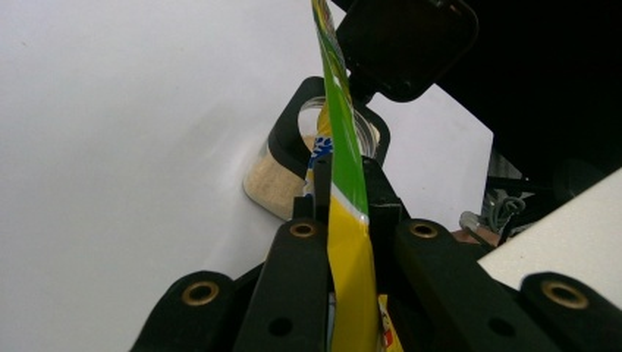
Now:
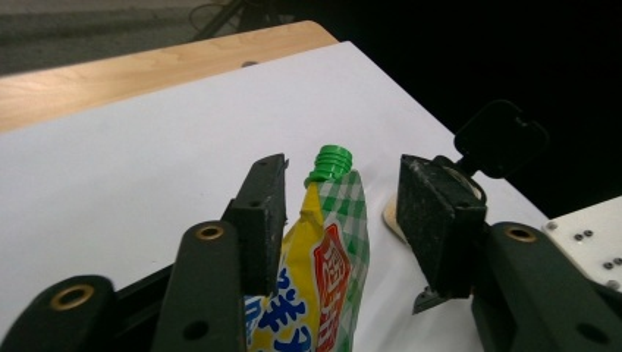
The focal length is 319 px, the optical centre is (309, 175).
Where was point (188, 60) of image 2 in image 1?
out of view
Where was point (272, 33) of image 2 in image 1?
out of view
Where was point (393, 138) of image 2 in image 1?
[268, 48]
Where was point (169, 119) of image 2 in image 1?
out of view
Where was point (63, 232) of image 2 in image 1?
out of view
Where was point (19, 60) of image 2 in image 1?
out of view
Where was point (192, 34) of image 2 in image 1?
out of view
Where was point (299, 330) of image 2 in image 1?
moved
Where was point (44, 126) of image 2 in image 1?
out of view
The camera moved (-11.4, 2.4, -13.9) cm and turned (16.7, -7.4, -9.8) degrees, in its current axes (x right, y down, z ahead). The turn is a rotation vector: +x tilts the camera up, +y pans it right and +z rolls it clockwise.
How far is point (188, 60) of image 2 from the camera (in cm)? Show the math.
Same point in image 1: out of view, so can't triangulate
Depth by eye ≈ 43.3 cm
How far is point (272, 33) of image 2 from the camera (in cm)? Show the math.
Same point in image 1: out of view, so can't triangulate
Depth by eye ≈ 56.8 cm
